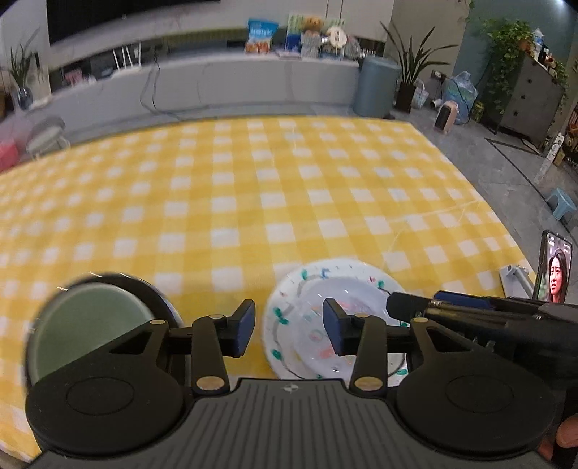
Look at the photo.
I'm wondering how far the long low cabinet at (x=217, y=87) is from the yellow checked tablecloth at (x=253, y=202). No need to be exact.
5 feet
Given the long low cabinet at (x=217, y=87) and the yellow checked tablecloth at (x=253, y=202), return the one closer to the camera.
the yellow checked tablecloth
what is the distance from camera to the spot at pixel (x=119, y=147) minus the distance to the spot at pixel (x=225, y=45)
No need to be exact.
-3 feet
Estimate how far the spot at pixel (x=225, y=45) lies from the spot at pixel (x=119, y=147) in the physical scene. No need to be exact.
5 feet
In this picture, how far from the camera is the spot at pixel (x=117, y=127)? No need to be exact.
4 feet
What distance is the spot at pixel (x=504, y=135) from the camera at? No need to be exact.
6 feet
